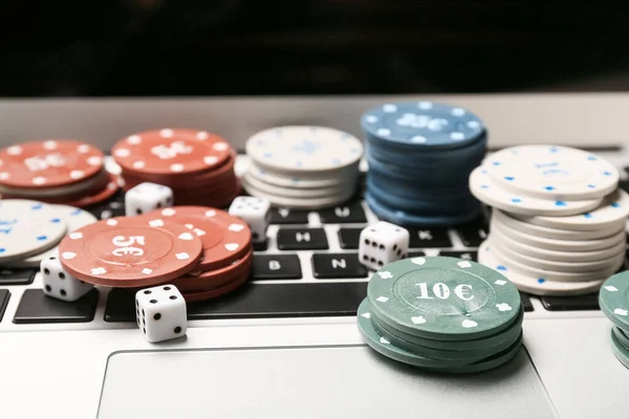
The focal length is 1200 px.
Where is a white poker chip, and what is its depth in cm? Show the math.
Pixel: (557, 264)
Edge pixels: (490, 245), (621, 264)
Apparent span = √((621 − 490)² + (264 − 245)²) = 132 px
Actual span ≈ 3.7 cm
Depth = focal length × actual span ÷ apparent span = 1200 × 3.7 ÷ 132 = 33.6 cm
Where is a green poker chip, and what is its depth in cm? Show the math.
Pixel: (427, 361)
Edge pixels: (362, 334), (511, 359)
Apparent span = √((511 − 362)² + (359 − 334)²) = 151 px
Actual span ≈ 3.8 cm
Depth = focal length × actual span ÷ apparent span = 1200 × 3.8 ÷ 151 = 30.2 cm
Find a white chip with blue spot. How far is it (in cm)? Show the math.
Pixel: (521, 200)
Edge pixels: (470, 186), (594, 207)
Apparent span = √((594 − 470)² + (207 − 186)²) = 126 px
Actual span ≈ 3.5 cm
Depth = focal length × actual span ÷ apparent span = 1200 × 3.5 ÷ 126 = 33.3 cm
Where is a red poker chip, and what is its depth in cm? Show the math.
Pixel: (130, 251)
Edge pixels: (59, 254), (201, 249)
Apparent span = √((201 − 59)² + (254 − 249)²) = 142 px
Actual span ≈ 3.8 cm
Depth = focal length × actual span ÷ apparent span = 1200 × 3.8 ÷ 142 = 32.1 cm
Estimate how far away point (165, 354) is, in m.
0.31
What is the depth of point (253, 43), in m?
0.39
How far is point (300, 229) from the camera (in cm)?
36.5
